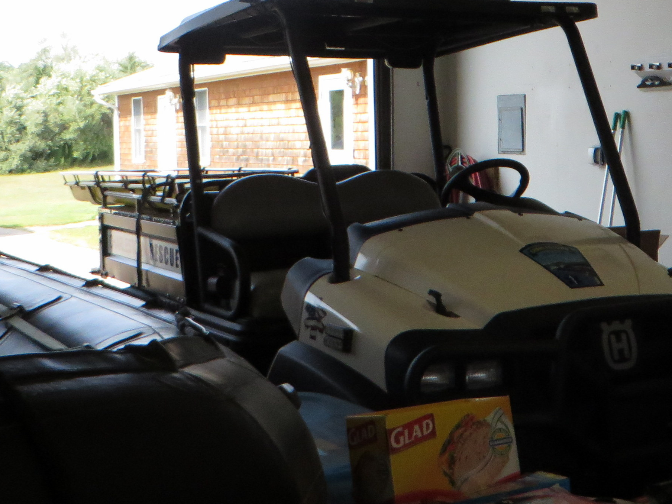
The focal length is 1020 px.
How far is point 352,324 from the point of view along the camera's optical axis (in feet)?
8.64

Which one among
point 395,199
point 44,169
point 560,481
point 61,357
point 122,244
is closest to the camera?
point 61,357

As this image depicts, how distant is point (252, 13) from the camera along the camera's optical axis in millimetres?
3175

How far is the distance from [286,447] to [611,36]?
5.76 metres

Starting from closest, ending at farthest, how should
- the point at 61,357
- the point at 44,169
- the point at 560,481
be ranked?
the point at 61,357
the point at 560,481
the point at 44,169

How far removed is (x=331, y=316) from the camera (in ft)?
9.01

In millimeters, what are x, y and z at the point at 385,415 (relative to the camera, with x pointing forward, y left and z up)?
(1796, -87, -290)

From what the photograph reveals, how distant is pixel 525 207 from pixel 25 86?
24.1 ft

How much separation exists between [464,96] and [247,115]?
3.02 m

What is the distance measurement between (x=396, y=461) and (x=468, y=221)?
1.24 m

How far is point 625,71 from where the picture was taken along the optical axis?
638cm

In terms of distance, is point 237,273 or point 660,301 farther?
point 237,273

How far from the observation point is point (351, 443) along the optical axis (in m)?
1.91

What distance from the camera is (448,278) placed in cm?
262

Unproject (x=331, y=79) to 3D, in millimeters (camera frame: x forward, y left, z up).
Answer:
(9175, 34, 1530)

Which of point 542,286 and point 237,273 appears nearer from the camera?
point 542,286

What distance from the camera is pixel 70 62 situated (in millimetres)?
10157

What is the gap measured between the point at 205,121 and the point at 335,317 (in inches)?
356

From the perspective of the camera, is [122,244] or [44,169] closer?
[122,244]

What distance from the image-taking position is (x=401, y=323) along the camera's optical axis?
2.48m

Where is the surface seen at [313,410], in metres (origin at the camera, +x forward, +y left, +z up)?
(2.47, 0.05, -0.38)

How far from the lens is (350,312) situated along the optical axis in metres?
2.67

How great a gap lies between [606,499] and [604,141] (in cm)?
152
